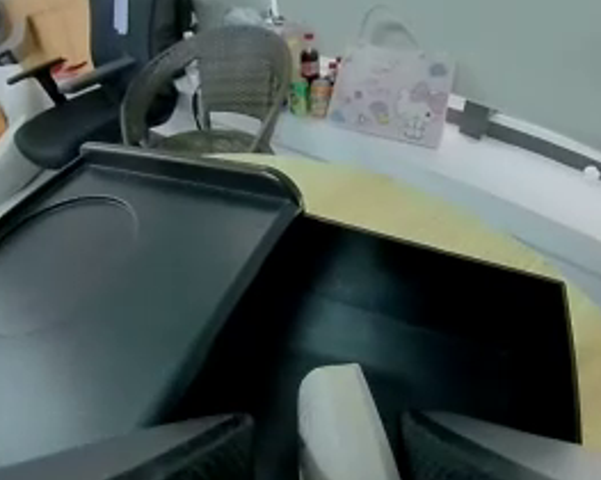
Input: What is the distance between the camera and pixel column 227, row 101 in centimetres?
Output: 116.4
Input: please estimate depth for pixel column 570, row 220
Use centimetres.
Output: 70.4
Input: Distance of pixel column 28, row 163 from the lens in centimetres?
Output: 193.4
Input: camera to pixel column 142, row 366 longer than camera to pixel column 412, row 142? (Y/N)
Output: N.
